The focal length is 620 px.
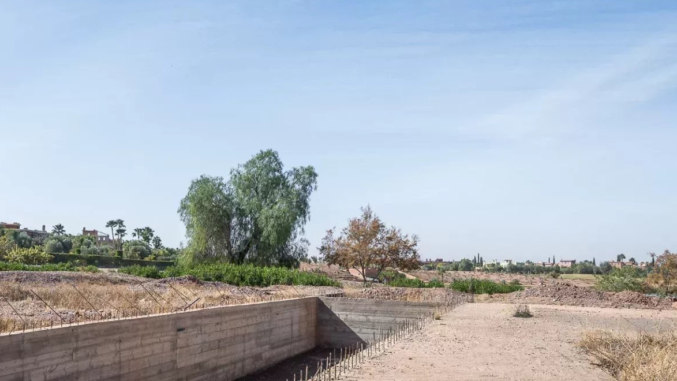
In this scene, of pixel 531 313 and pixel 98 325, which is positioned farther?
pixel 531 313

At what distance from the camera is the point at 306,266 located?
54.8 meters

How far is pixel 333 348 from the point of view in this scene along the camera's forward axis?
2540cm

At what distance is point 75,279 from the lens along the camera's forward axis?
78.3 ft

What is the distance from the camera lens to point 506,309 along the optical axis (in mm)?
25793

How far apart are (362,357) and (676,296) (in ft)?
73.7

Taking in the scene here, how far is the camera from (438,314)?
23.1 meters

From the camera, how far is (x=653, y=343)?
44.5 feet

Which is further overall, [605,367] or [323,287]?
[323,287]

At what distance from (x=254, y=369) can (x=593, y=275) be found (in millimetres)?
65677

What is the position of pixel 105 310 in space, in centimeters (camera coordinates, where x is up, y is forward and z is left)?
(-333, 1634, 647)

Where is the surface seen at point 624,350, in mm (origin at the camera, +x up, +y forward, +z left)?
(-3332, 13509, -5825)

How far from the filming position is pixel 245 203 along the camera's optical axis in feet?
126

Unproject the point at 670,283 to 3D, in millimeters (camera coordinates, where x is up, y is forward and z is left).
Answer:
(-4674, 32951, -16254)

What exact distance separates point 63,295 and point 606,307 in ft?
72.7

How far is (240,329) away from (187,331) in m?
3.38

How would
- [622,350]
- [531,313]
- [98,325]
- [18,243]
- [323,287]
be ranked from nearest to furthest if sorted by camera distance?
[98,325] < [622,350] < [531,313] < [323,287] < [18,243]

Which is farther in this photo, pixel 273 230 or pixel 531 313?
pixel 273 230

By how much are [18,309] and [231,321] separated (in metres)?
5.98

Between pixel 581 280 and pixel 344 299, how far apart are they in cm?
4137

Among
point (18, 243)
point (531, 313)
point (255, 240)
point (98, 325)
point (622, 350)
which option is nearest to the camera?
point (98, 325)

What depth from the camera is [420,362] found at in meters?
13.4

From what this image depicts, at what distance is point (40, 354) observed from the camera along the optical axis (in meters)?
9.98
